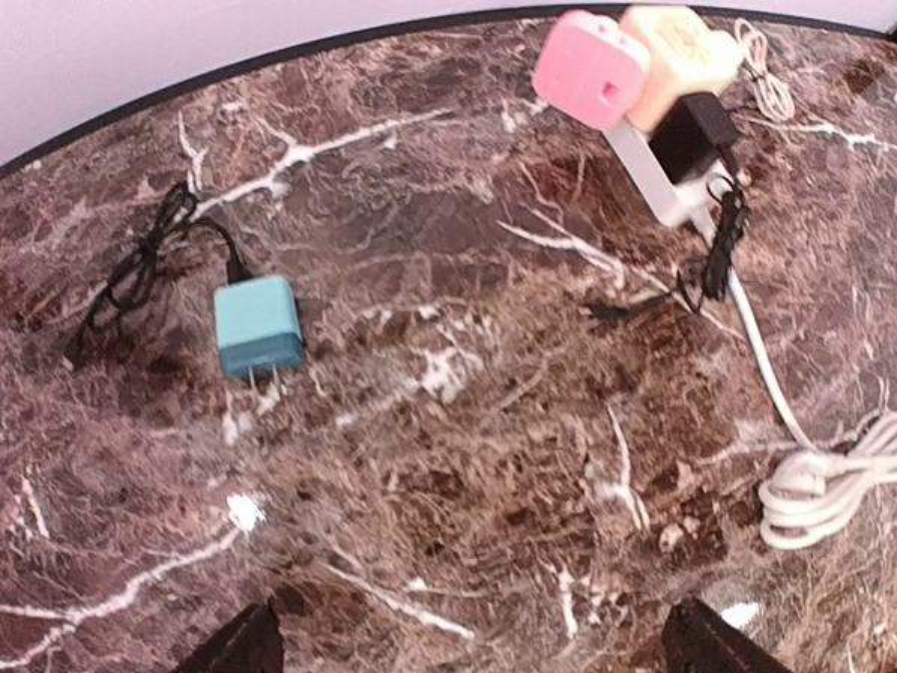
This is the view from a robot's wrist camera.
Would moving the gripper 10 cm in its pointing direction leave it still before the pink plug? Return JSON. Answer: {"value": true}
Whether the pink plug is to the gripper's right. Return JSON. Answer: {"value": true}
